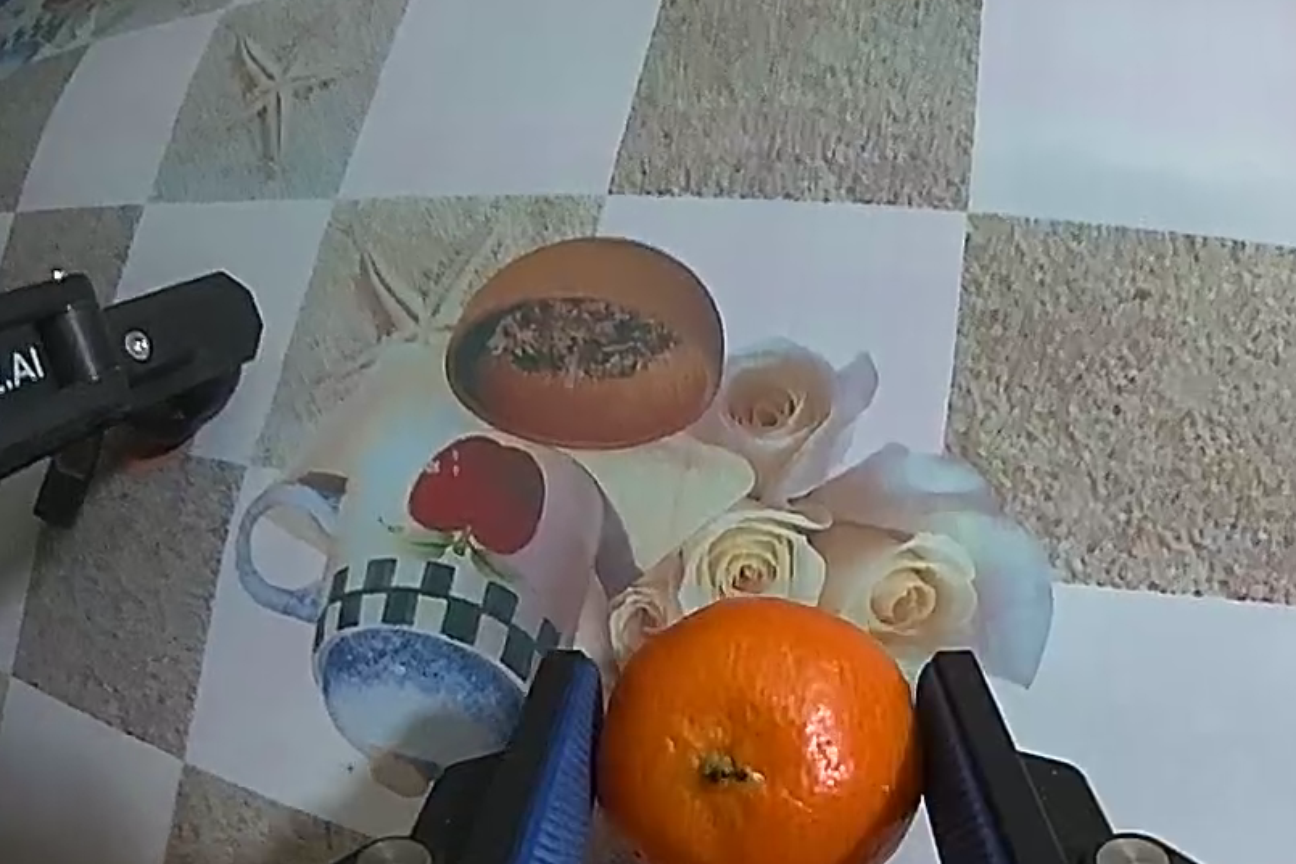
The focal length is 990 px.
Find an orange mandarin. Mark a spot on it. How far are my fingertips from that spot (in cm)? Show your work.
Where the fingertips would meet: pixel (756, 698), depth ≈ 12.9 cm
Orange mandarin: pixel (759, 757), depth ≈ 10.2 cm
Forward = object depth - fingertip depth = 10.2 - 12.9 = -2.7 cm
Right of the fingertips ≈ 0.0 cm
Down from the fingertips ≈ -0.1 cm
Distance = sqrt(forward^2 + right^2 + down^2) = sqrt((-2.7)^2 + 0.0^2 + (-0.1)^2) = 2.7 cm
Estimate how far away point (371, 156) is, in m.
0.200
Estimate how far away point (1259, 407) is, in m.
0.142
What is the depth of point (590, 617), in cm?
15.5
